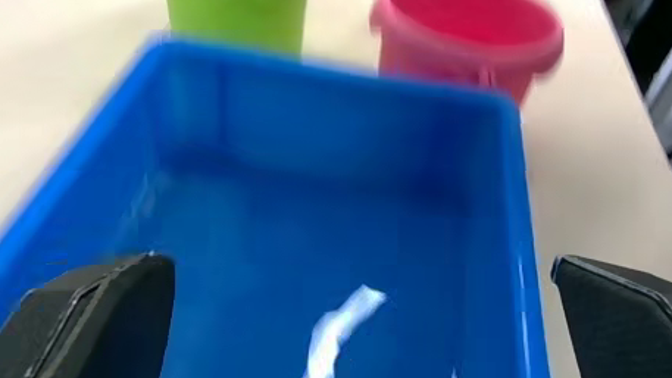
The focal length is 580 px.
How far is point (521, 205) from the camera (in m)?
0.24
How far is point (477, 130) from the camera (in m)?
0.31
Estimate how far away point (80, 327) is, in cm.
6.6
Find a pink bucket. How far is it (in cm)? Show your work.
Pixel: (449, 46)
Edges: (373, 11), (561, 53)
Apparent span = sqrt((561 - 373)^2 + (53 - 11)^2) = 193 px
Real span: about 11.7 cm
Distance = focal length * real span / apparent span = 580 * 11.7 / 193 = 35.2 cm
